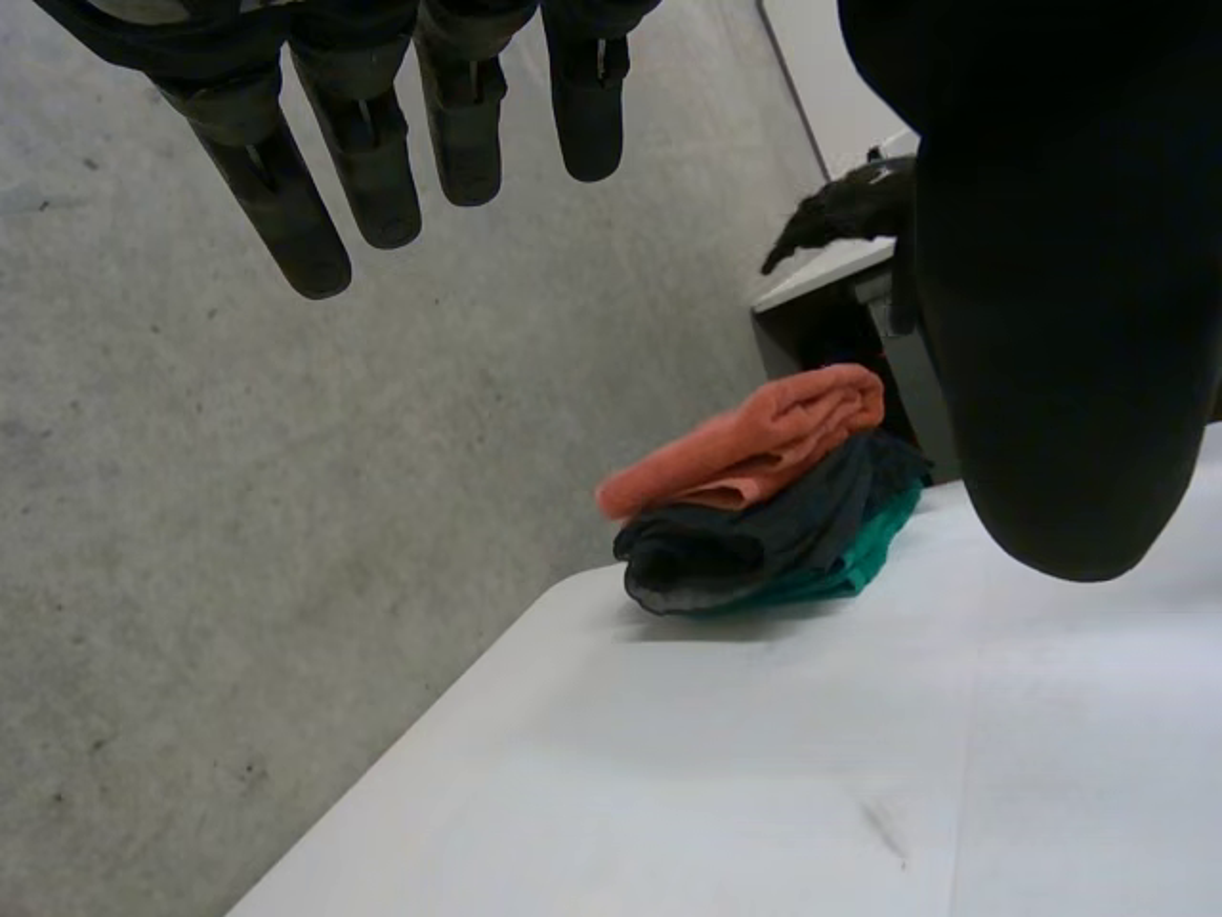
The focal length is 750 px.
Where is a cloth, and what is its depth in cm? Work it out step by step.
Pixel: (697, 558)
Endpoints: (624, 584), (927, 472)
Apparent size = sqrt((927 - 624)^2 + (584 - 472)^2) = 323 px
Actual size: about 28.5 cm
Depth = focal length * actual size / apparent size = 750 * 28.5 / 323 = 66.2 cm
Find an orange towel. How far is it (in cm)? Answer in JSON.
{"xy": [753, 449], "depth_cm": 57.2}
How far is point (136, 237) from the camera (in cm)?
66.5
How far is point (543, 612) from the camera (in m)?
0.896
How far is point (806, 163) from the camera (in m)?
2.456
